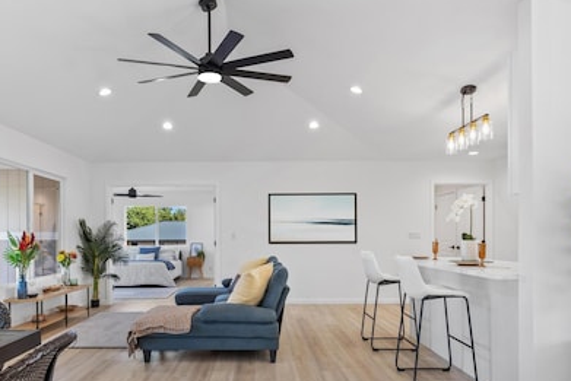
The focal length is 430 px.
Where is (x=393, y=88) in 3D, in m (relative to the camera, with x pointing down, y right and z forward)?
(-1.07, 1.14, 4.82)

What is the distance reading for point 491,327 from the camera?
326 centimetres

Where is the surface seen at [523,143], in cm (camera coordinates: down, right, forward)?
(-28, 151, 288)

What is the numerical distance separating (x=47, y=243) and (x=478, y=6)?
5984 mm

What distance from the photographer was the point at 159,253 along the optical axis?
10.4 meters

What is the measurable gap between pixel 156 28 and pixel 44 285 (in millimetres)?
3932

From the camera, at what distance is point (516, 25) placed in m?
3.33

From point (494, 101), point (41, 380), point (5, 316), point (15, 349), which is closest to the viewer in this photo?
point (41, 380)

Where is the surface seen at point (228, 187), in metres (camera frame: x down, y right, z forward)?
(-0.03, -1.01, 7.37)

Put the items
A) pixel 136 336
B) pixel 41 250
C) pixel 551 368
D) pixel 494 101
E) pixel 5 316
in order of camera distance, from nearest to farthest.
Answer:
1. pixel 5 316
2. pixel 551 368
3. pixel 136 336
4. pixel 494 101
5. pixel 41 250

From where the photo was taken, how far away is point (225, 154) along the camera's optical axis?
7.16 meters

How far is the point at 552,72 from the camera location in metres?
2.85

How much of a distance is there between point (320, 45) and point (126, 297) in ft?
18.9

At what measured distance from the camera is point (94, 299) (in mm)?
6620

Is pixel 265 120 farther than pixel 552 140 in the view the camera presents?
Yes

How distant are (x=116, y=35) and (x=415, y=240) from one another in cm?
557

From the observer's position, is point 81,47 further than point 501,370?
Yes

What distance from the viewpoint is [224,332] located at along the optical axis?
12.3 feet

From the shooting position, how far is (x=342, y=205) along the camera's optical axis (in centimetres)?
741

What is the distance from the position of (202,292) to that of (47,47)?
3024 mm

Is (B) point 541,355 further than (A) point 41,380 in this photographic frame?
Yes

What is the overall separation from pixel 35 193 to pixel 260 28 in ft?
12.9

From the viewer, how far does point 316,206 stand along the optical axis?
738cm
